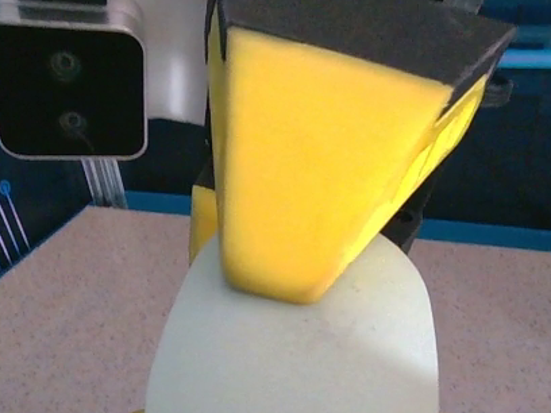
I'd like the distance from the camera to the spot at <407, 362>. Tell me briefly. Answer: The spot at <407, 362> sits about 0.070 meters away.
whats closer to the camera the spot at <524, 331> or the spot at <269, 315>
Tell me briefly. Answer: The spot at <269, 315>.
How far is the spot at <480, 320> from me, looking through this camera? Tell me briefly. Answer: Around 0.521 meters.
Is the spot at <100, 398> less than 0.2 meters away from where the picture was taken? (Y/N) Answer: N
